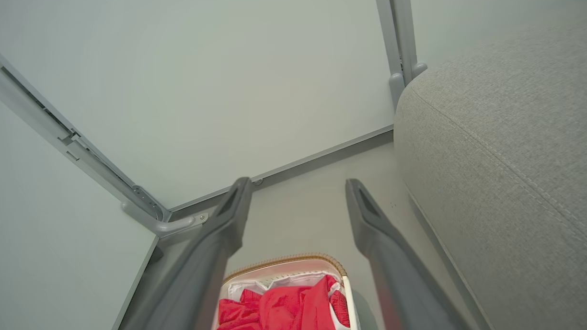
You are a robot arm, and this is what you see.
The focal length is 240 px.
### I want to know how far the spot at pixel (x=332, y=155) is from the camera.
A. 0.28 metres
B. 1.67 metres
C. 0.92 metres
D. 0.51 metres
C. 0.92 metres

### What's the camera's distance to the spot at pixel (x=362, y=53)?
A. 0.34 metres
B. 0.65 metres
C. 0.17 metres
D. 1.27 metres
B. 0.65 metres

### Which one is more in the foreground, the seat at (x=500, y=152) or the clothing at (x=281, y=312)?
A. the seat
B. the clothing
A. the seat

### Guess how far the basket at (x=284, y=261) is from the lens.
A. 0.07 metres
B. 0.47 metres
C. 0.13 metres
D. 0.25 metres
B. 0.47 metres

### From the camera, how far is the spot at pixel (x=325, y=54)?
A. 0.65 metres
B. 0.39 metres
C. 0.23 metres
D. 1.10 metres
A. 0.65 metres

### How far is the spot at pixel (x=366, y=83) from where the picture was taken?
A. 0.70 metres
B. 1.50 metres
A. 0.70 metres

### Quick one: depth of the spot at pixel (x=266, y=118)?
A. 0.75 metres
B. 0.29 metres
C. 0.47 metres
A. 0.75 metres

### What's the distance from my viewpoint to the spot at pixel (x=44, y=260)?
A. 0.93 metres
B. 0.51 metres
B. 0.51 metres

